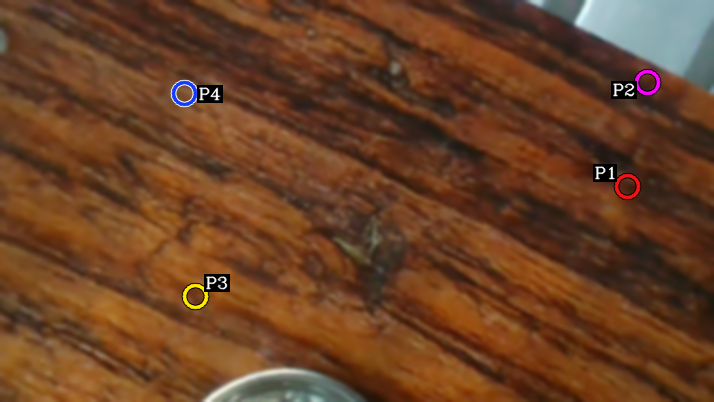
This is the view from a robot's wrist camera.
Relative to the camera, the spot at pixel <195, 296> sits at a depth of twenty-eight centimetres.
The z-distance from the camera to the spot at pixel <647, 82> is twenty-seven centimetres.
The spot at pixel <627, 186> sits twenty-seven centimetres from the camera.
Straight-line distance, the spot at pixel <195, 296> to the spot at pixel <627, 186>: twelve centimetres.
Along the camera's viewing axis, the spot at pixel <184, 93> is twenty-eight centimetres out.
